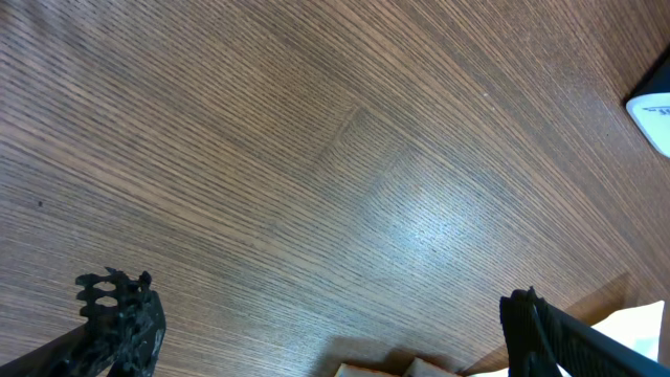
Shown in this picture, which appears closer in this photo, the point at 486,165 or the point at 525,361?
the point at 525,361

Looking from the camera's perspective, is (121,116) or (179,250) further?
(179,250)

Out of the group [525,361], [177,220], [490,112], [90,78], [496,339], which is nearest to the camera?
[525,361]

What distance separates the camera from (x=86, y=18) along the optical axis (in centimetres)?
12.8

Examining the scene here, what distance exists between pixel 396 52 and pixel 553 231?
0.18 metres

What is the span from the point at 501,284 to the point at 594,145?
4.61 inches

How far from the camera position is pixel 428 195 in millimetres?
205

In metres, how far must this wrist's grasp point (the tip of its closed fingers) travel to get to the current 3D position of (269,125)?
0.10

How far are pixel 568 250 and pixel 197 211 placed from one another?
0.896 feet

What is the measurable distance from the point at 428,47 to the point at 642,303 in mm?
348

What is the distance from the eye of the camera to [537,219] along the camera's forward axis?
0.24 metres

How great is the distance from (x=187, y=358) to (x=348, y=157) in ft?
0.49

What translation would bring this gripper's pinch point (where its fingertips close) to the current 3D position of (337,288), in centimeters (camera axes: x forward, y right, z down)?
(11.6, 0.2, 2.8)

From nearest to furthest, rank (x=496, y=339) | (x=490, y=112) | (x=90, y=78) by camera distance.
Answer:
(x=90, y=78) < (x=490, y=112) < (x=496, y=339)

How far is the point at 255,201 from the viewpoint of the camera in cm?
17.5

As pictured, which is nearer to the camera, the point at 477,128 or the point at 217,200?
the point at 217,200

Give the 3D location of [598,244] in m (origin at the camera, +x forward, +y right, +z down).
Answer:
(0.273, 0.213, 0.045)

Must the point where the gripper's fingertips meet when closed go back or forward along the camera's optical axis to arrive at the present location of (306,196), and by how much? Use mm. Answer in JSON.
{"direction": "forward", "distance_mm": 87}

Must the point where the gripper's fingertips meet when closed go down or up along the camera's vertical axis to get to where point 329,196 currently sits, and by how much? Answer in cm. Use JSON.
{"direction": "up", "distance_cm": 3.0}

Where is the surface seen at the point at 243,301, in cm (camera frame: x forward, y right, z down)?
(19.4, -5.3, 6.4)

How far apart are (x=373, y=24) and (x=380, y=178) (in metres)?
0.08

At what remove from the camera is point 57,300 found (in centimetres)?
16.3

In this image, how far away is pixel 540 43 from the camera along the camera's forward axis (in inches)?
7.48

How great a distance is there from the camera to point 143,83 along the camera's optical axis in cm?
14.1

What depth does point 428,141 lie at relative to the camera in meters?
0.19

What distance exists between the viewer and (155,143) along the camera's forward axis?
0.496ft

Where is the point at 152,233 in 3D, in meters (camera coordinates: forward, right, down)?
(0.165, -0.090, 0.021)
